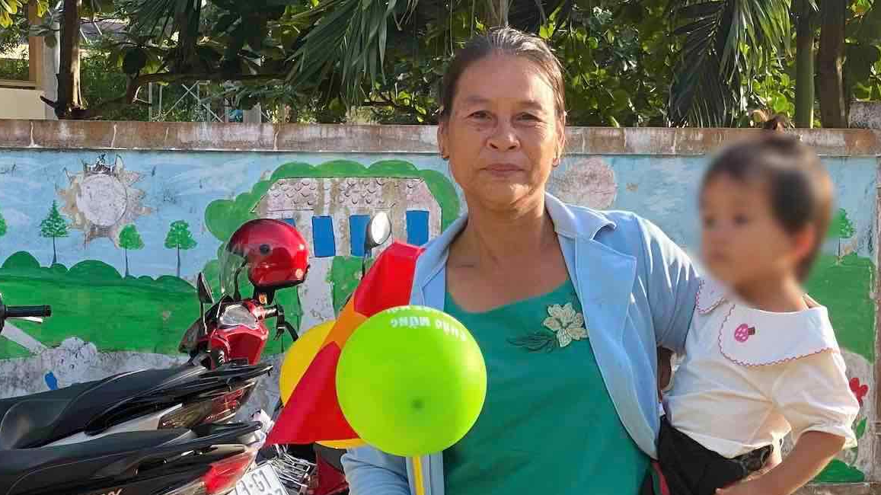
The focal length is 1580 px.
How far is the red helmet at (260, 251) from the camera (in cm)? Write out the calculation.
Endpoints: (222, 257), (310, 256)
Real span ≈ 33.5 cm
Apparent span = √((310 − 222)² + (257 − 256)²) = 88 px
Distance from the camera = focal length × real span / apparent span = 1580 × 33.5 / 88 = 601.5 cm
